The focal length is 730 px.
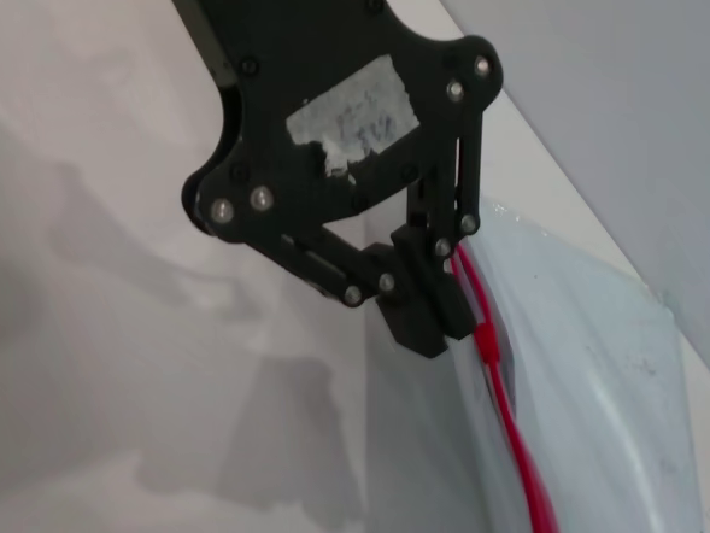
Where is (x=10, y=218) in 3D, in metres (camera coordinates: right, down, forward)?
(-0.132, -0.018, 0.286)

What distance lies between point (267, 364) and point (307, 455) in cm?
4.1

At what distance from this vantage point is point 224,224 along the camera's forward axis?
157 mm

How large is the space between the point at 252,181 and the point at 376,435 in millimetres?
180

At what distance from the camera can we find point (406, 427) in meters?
0.319

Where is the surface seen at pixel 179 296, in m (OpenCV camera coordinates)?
(-0.072, 0.012, 0.302)

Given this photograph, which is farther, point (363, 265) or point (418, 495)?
point (418, 495)

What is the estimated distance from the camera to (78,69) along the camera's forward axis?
1.130 feet

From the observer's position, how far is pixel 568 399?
0.366 m

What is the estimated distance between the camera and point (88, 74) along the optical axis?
0.346 metres

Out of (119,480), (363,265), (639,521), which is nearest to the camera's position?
(363,265)

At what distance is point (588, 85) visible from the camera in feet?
1.544

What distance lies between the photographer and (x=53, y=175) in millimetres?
306

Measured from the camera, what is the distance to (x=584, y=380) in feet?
1.242

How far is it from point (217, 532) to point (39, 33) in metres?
0.241

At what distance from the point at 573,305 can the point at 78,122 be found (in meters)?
0.274

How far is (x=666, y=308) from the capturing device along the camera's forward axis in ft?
1.478

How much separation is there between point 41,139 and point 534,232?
0.272 m

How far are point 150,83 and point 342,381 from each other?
17.4 cm

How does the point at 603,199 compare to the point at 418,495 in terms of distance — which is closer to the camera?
the point at 418,495

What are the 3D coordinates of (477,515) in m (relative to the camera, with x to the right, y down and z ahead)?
(0.053, 0.106, 0.311)

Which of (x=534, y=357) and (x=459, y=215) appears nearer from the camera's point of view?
(x=459, y=215)

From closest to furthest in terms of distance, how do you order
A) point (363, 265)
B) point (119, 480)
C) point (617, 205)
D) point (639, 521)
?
point (363, 265), point (119, 480), point (639, 521), point (617, 205)
